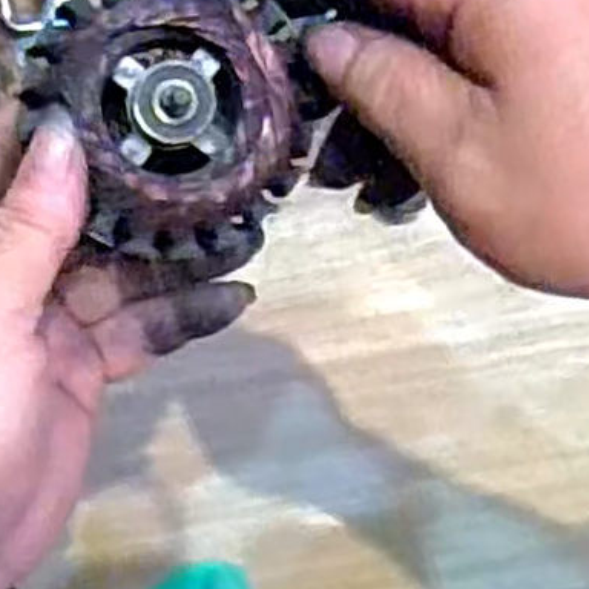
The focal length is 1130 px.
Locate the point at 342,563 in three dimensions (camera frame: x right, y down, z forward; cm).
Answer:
(3.0, 17.3, 74.5)

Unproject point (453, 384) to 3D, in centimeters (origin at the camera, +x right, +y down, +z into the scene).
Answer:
(10.0, 5.7, 74.1)

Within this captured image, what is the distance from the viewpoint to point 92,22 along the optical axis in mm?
294

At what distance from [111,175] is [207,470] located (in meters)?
0.464

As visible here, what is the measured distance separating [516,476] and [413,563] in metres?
0.086

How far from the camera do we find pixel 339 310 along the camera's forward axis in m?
0.736

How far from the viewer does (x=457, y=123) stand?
0.854ft

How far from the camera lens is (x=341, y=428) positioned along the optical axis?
29.36 inches

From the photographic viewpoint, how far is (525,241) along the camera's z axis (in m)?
0.258

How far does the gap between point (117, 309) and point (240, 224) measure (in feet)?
0.158

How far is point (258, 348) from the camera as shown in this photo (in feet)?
2.425

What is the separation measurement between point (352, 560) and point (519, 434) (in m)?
0.134

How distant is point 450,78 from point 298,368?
486 mm

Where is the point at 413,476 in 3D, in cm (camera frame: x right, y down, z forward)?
(7.5, 11.6, 74.7)

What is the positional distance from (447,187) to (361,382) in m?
0.486

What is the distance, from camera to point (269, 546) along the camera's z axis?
2.427ft

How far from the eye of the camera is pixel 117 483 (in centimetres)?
74.0

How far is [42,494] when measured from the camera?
29.2 centimetres
